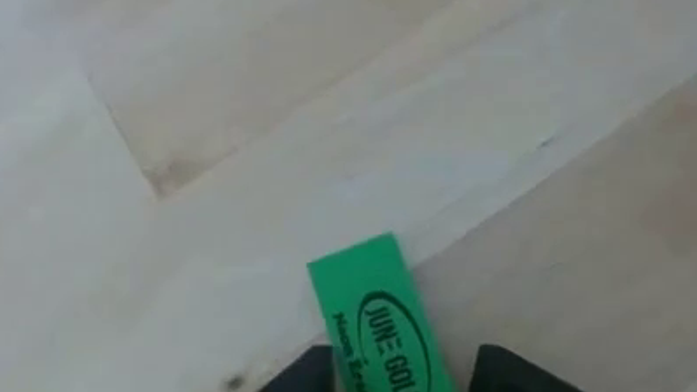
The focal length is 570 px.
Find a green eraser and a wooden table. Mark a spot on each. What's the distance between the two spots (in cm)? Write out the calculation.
Green eraser: at (394, 370), depth ≈ 10.0 cm
Wooden table: at (56, 270), depth ≈ 12.2 cm
Gap across the image ≈ 7.4 cm
Depth gap = 12.2 - 10.0 = 2.2 cm
Straight-line distance = √(gap across the image² + depth gap²) = √(7.4² + 2.2²) = 7.7 cm
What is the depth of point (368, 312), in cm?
10.3
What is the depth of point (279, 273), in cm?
11.4
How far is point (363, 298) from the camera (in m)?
0.104
